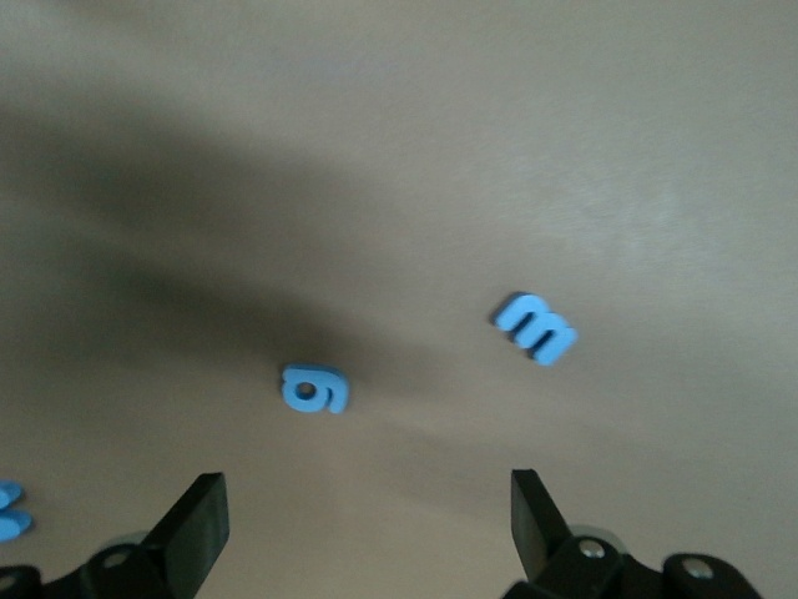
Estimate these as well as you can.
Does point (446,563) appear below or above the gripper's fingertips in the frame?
below
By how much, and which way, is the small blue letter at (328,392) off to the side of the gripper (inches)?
1.0 inches left
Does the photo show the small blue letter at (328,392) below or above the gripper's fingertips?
above
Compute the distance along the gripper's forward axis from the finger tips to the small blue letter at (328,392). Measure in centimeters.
about 8.5 centimeters
